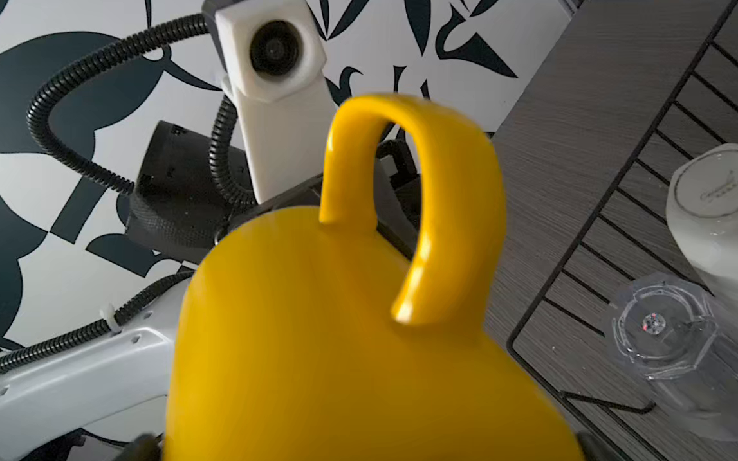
Looking at this photo, what's the depth of point <397, 108>?

Approximately 8.3 cm.

how far away is point <639, 283> from point <300, 333>

Around 28.3 cm, point to point.

Which is nearest the camera out of point <64, 126> and point <639, 283>?

Point <639, 283> is nearer.

How long would a straight line from point <92, 119> to point <96, 256> be?

I'd say 17.6 cm.

Does the camera see point <709, 254> at a greater distance than point <92, 119>? Answer yes or no.

No.

Measure point <397, 108> to point <709, 254>, straight line.

Roughly 26.4 cm.

Camera-wise, point <300, 333> or point <96, 256>, which is closer?

Point <300, 333> is nearer.

